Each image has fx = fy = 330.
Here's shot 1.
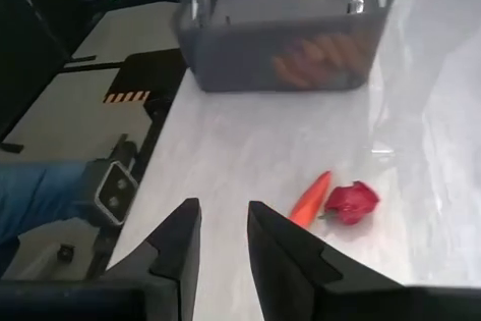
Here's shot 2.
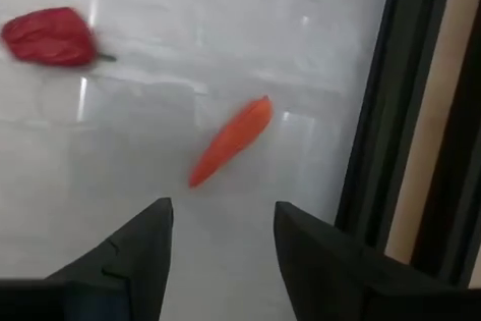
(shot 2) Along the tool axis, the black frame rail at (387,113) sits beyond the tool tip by 7 cm.
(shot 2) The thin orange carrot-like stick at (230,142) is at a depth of 16 cm.
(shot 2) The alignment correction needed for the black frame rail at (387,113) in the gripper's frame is 9 cm right and 2 cm up.
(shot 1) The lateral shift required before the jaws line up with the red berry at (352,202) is 9 cm right.
